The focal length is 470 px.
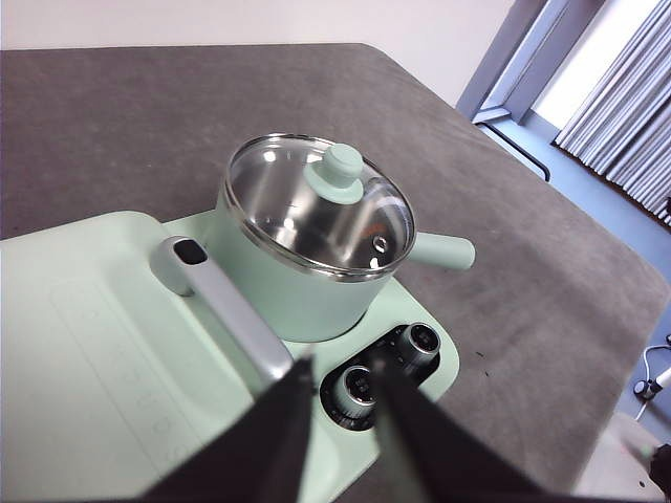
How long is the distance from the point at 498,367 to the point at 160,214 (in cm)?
39.9

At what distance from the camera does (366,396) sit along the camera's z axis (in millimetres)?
349

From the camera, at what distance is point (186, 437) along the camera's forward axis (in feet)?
0.882

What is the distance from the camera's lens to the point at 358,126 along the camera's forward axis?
793 mm

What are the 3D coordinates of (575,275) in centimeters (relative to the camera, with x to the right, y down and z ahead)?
(35.1, 3.5, 72.5)

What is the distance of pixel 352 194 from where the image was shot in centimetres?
36.3

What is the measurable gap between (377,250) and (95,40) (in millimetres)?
551

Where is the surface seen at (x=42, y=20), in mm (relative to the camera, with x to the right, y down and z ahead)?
(-372, -287, 588)

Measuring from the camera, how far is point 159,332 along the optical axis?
30.5 centimetres

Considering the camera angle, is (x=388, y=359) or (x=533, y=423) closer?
(x=388, y=359)

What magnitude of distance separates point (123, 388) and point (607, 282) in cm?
71.7

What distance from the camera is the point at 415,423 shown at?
0.274ft

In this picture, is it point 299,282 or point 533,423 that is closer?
point 299,282

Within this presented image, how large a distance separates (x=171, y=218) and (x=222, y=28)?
1.436 ft

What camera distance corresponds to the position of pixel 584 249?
2.592 ft

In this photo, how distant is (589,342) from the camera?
623 millimetres

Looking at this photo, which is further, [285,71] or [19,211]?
[285,71]

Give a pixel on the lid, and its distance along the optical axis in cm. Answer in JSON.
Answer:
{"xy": [316, 204], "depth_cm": 35.4}
